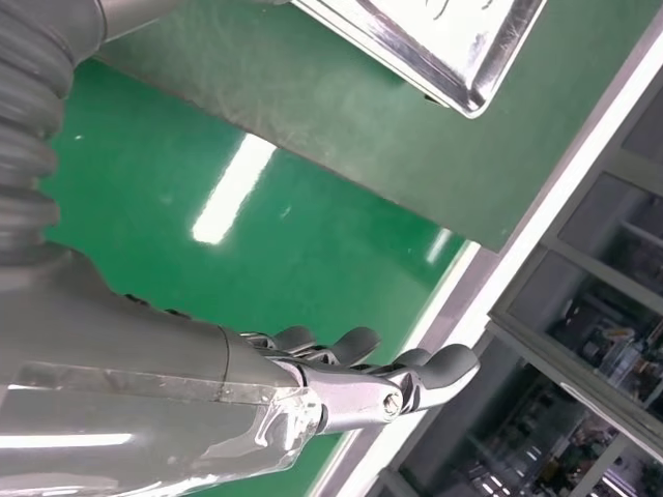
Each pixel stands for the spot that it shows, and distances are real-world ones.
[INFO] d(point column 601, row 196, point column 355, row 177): 2.34 metres
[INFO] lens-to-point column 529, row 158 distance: 0.62 metres
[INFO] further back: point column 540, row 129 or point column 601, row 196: Point column 601, row 196
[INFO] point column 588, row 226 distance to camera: 2.30 metres
